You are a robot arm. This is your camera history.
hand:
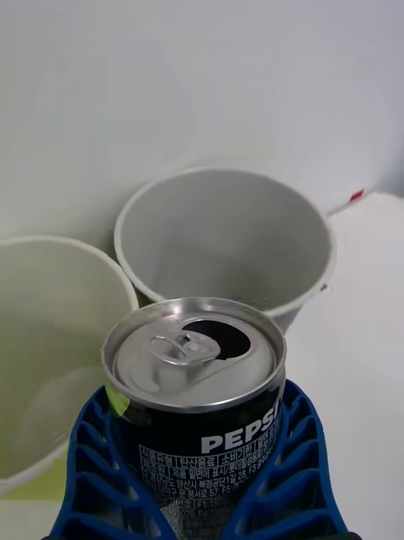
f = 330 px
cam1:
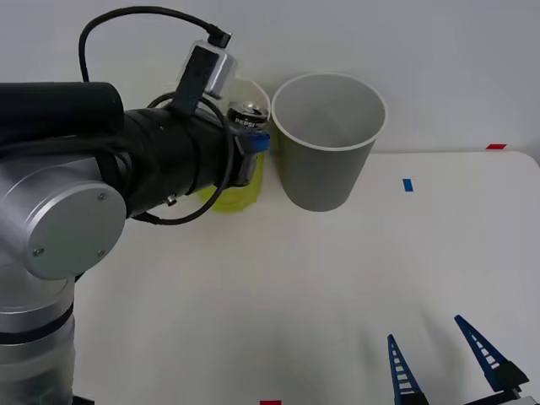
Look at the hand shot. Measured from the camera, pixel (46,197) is 30.7cm away.
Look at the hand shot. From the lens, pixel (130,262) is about 32.3cm away.
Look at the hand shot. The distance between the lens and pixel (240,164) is 43.2cm.
